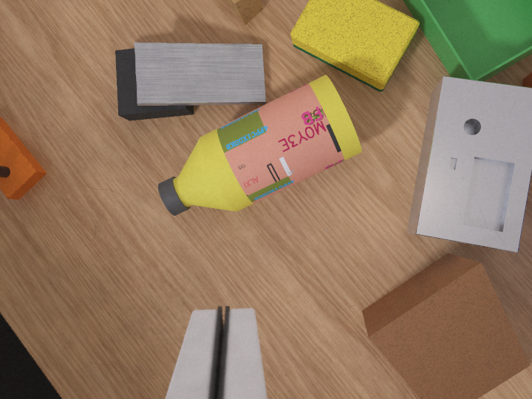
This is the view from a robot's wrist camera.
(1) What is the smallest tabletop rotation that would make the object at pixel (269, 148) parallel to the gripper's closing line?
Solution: about 23°
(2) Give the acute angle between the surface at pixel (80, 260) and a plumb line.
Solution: about 90°
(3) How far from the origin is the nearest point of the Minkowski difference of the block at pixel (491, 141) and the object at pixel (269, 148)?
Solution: about 5 cm
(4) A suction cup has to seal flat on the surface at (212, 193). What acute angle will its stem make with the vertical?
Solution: about 46°
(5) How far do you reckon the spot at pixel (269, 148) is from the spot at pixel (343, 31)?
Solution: about 12 cm
